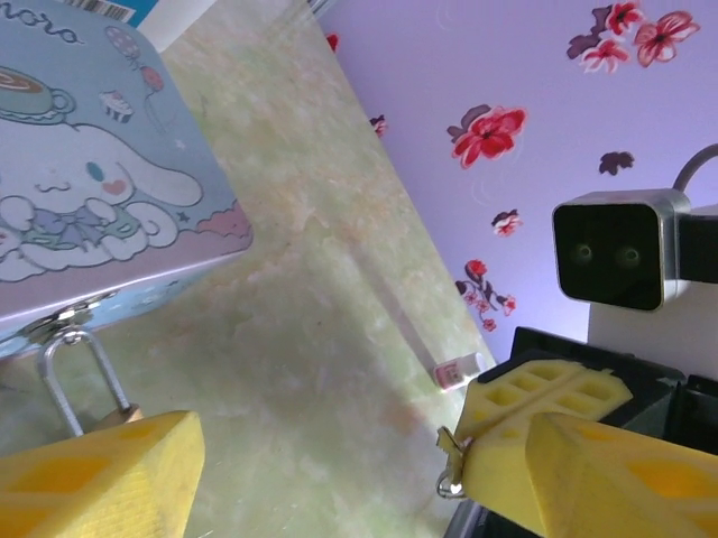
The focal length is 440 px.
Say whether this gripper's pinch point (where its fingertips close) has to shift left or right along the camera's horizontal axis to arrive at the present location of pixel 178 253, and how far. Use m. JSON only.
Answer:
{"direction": "left", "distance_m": 0.074}

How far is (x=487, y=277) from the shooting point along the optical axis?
0.701 meters

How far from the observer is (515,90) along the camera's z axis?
2.127ft

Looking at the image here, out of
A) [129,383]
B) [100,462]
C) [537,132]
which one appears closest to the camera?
[100,462]

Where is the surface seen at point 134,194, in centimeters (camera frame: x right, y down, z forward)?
(-9.0, -3.0, 17.4)

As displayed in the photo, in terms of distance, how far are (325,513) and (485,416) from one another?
0.590ft

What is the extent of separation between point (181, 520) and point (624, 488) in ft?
0.257

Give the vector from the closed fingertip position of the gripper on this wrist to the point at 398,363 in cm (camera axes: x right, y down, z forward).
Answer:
(3.7, 6.1, 32.7)

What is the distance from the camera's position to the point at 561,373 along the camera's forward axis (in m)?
0.157

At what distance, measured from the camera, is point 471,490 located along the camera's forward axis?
126 millimetres

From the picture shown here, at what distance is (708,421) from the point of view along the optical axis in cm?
15.3

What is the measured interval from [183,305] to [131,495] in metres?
0.204

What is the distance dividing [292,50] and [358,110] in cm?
13.8

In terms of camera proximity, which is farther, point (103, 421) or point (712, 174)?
point (712, 174)

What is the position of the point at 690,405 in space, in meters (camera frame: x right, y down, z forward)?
(0.118, 0.049, 0.156)

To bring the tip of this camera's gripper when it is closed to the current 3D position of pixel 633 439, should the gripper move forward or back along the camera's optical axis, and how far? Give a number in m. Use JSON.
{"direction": "back", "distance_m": 0.019}

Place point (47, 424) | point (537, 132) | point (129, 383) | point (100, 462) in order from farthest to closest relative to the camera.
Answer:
point (537, 132) → point (129, 383) → point (47, 424) → point (100, 462)

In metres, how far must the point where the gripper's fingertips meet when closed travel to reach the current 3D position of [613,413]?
0.085

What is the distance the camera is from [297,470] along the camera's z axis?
10.63 inches

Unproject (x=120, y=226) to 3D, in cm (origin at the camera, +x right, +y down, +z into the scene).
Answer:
(-8.9, -1.6, 16.3)

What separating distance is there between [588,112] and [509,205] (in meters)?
0.163

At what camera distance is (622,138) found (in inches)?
23.42

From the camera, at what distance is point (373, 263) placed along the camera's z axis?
475mm

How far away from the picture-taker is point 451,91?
691 millimetres

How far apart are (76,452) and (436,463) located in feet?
1.222

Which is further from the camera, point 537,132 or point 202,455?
point 537,132

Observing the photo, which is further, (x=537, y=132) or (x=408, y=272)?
(x=537, y=132)
